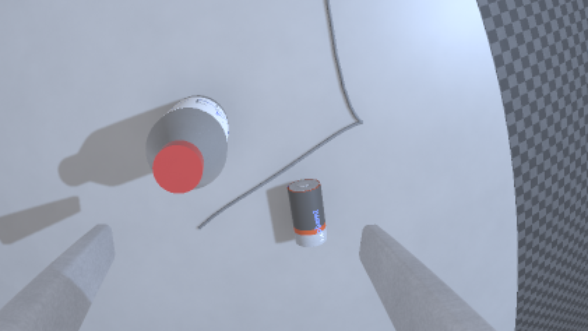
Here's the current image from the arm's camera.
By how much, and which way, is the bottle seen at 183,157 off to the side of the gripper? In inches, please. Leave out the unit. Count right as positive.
-1.2
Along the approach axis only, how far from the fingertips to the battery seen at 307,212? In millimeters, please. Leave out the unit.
196
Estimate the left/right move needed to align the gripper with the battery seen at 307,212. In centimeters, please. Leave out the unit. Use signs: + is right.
6.7
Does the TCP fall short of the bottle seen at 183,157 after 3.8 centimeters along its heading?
yep
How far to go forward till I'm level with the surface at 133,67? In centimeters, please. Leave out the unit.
22.4
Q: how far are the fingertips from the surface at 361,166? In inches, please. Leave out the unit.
10.4
